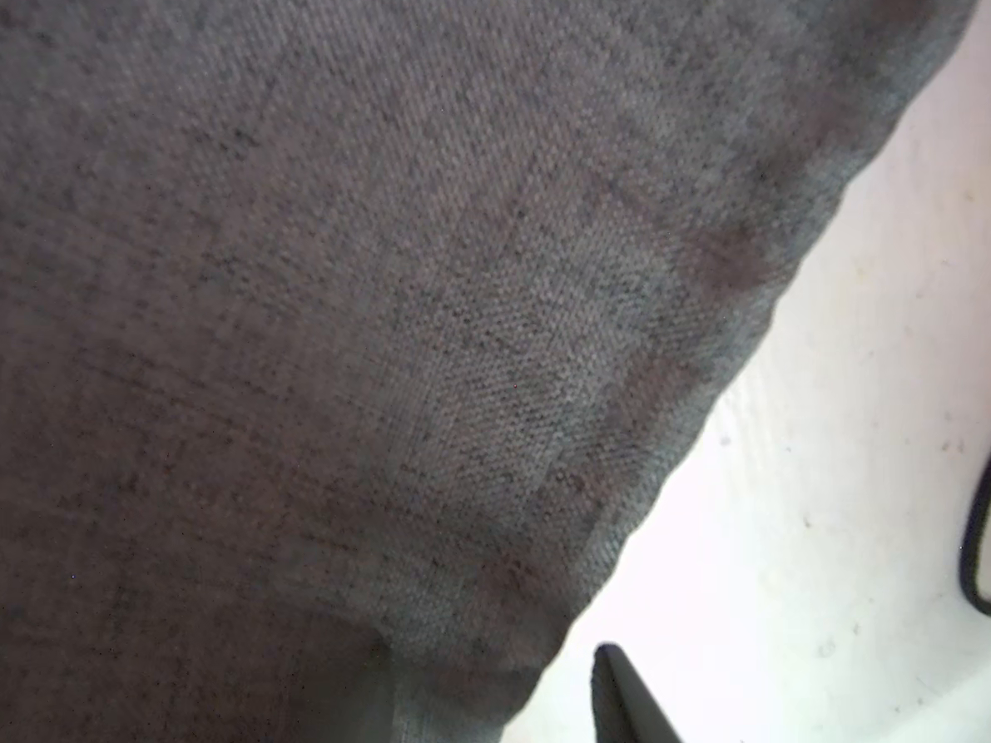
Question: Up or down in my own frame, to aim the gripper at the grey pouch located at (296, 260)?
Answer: up

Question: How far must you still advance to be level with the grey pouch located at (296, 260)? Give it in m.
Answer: 0.014

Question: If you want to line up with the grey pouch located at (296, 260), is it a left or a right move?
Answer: left

